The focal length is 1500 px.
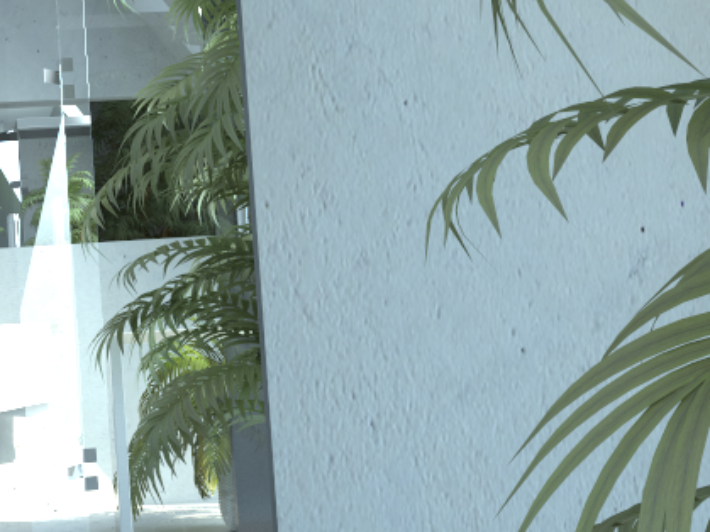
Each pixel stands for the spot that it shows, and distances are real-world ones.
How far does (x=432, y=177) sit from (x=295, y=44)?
232 mm

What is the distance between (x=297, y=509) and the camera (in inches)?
70.9

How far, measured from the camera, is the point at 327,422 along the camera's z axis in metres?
1.81

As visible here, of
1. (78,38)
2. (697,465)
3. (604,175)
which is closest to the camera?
(697,465)

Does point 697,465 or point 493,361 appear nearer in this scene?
point 697,465

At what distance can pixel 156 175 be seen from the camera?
179 cm

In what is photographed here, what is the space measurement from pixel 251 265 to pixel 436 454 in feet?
1.04

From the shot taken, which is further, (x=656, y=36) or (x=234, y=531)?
(x=234, y=531)

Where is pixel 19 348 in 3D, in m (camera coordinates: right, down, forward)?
(-0.39, 0.10, 1.74)

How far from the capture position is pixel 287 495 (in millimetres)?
1798

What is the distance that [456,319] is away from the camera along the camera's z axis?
1.86 meters

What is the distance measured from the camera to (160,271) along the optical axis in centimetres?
178

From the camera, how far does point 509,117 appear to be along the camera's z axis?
1.88 metres

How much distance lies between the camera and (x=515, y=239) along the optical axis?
6.17 ft

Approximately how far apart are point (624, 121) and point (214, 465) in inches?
42.8

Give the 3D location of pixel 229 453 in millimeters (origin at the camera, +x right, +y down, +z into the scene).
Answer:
(-150, 222, 1799)

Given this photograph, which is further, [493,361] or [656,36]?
[493,361]

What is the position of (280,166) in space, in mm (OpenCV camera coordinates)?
(-90, -119, 1808)

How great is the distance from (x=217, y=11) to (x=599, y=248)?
55cm

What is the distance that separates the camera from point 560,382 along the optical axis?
189cm

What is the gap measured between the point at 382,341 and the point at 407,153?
23cm

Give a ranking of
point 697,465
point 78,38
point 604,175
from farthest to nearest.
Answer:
point 604,175 > point 78,38 > point 697,465

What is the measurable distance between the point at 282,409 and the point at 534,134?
0.97m
